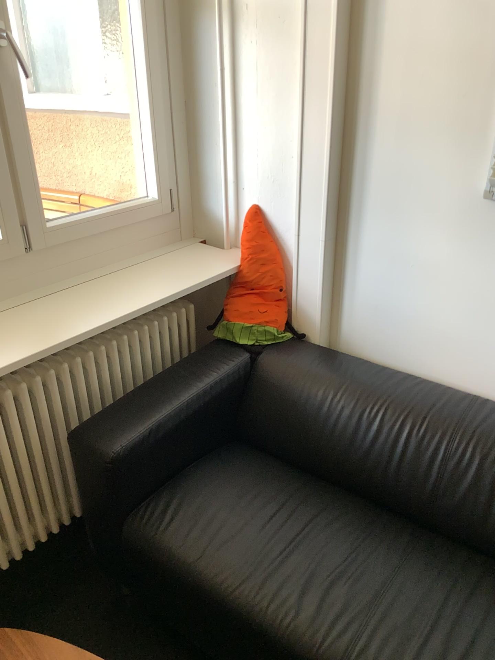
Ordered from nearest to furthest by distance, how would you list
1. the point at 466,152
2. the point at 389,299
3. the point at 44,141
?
the point at 466,152
the point at 389,299
the point at 44,141

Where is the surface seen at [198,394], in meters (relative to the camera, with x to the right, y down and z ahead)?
(-0.16, 0.24, 1.80)

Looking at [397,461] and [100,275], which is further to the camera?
[100,275]

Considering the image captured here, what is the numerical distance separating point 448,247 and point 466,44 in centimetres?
54

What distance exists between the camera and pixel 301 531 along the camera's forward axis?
1.51 metres

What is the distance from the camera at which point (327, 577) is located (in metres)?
1.35

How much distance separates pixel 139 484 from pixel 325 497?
56 cm

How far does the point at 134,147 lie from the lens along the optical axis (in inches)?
88.2

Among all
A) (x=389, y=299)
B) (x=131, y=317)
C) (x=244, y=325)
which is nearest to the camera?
(x=131, y=317)

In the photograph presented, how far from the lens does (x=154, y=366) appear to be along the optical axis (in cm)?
201

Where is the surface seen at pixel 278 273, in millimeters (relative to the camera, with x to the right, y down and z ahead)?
(118, -182, 2008)

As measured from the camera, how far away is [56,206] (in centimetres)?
284

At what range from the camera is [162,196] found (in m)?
2.16

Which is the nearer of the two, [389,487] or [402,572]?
[402,572]

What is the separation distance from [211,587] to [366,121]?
1373mm

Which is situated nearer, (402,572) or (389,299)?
(402,572)

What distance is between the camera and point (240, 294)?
197 centimetres

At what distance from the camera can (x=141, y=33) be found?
1972 mm

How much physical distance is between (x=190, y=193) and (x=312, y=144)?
2.02 feet

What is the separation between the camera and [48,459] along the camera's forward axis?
1.75 m

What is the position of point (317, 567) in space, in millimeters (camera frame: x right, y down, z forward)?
(178, 616, 1376)

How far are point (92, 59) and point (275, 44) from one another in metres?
0.97

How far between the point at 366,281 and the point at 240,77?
81cm
